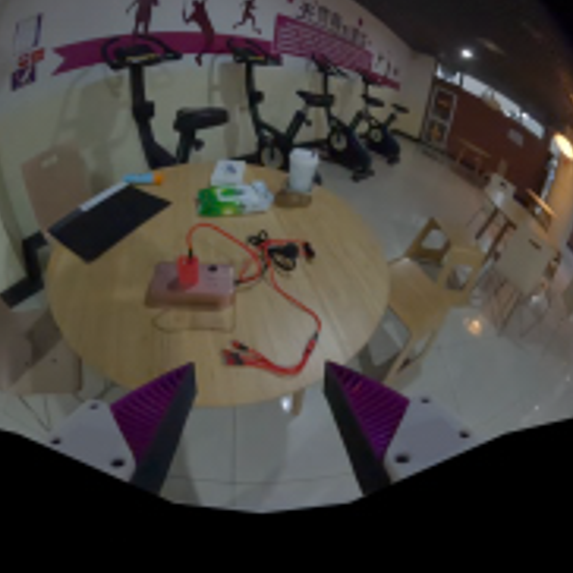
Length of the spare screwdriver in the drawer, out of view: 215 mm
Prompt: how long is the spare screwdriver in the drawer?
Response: The spare screwdriver is 215 mm long.

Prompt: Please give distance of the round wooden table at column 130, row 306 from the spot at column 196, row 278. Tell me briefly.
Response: My estimate is 14.3 cm.

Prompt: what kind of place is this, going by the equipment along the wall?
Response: It looks like an indoor gym or fitness area, with exercise bikes along the wall.

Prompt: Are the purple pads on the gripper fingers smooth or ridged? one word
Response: Ridged

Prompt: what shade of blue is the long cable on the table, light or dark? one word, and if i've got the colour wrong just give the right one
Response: Red

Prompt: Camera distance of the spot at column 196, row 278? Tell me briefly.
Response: Estimated at 48.6 cm.

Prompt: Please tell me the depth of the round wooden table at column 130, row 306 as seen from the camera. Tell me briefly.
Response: Somewhere near 46.1 cm.

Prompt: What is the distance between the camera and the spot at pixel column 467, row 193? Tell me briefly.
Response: It's 381.5 cm away.

